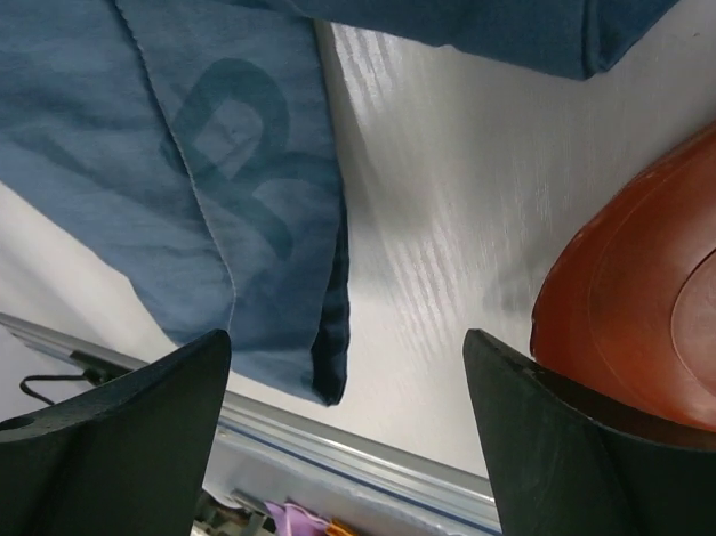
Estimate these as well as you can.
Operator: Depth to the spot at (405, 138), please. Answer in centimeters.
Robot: 11.5 cm
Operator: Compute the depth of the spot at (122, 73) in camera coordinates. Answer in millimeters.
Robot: 128 mm
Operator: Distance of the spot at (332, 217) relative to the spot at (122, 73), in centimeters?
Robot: 7.3 cm
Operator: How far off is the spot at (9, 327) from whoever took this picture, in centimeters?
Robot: 64.3 cm
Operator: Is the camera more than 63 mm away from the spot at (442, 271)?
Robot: Yes
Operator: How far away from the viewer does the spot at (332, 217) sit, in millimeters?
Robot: 140 mm
